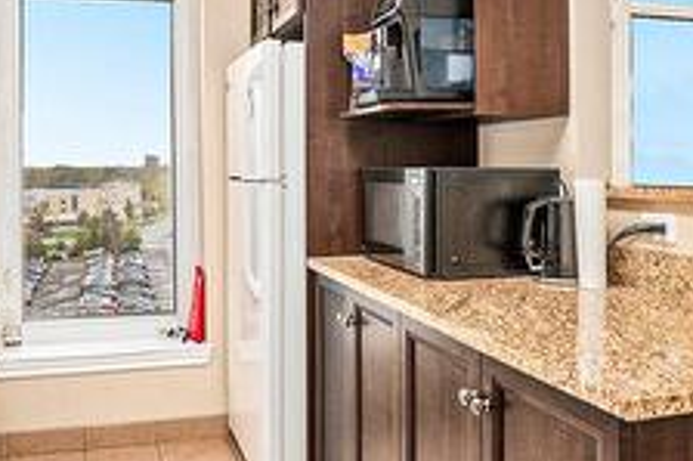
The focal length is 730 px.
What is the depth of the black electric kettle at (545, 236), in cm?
214.3
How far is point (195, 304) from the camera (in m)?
3.52
